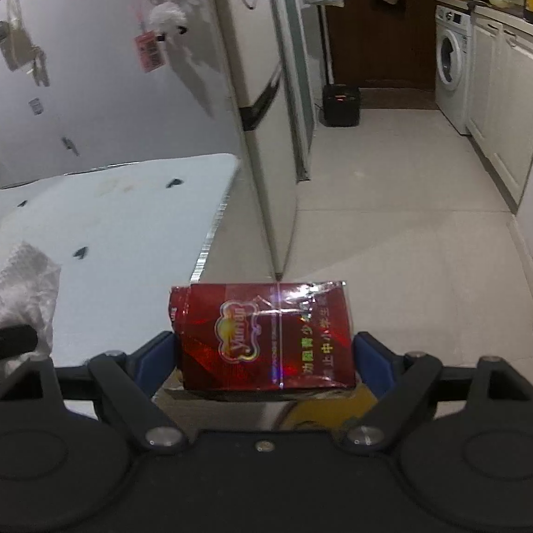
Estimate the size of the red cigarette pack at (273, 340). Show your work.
Physical span ≈ 6.7 cm
Edge pixels: (176, 341), (352, 340)
Span in pixels = √((352 - 176)² + (341 - 340)²) = 176 px
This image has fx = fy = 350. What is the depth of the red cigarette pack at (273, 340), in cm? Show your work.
Distance from the camera = focal length × physical span / span in pixels = 350 × 6.7 / 176 = 13.3 cm
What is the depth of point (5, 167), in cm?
108.0
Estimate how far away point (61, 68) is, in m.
0.775
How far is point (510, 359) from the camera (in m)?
0.921
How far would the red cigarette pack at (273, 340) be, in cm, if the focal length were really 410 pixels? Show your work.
Distance from the camera = focal length × physical span / span in pixels = 410 × 6.7 / 176 = 15.6 cm
